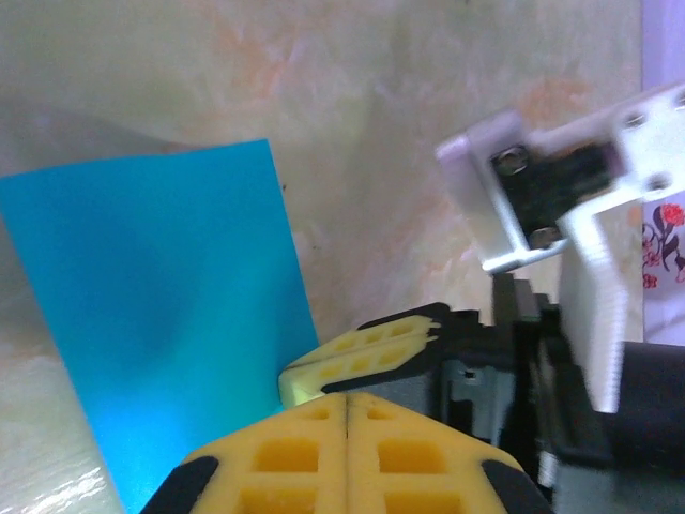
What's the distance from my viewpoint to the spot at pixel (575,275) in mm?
120
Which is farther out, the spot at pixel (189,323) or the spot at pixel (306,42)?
spot at pixel (306,42)
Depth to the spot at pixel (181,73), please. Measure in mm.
136
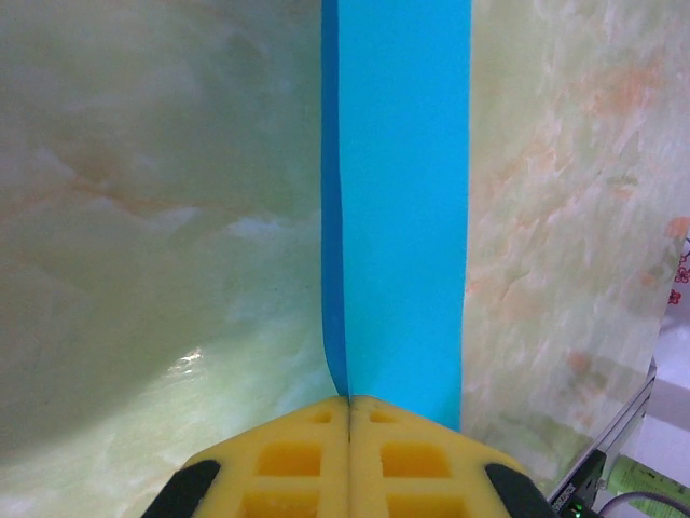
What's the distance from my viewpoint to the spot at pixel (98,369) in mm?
88
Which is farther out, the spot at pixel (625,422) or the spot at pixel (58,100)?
spot at pixel (625,422)
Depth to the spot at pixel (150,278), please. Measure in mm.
91
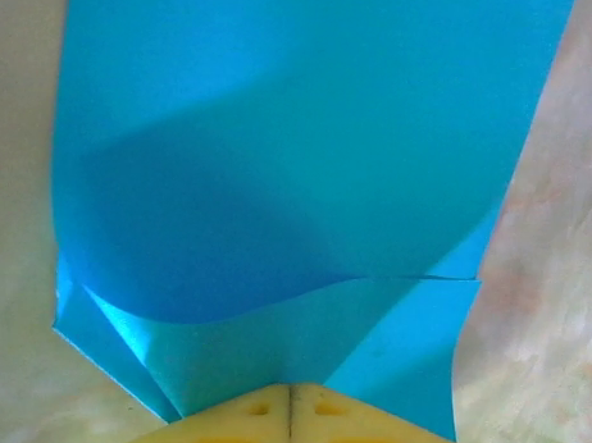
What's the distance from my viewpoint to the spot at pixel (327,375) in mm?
99
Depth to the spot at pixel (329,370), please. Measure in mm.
99
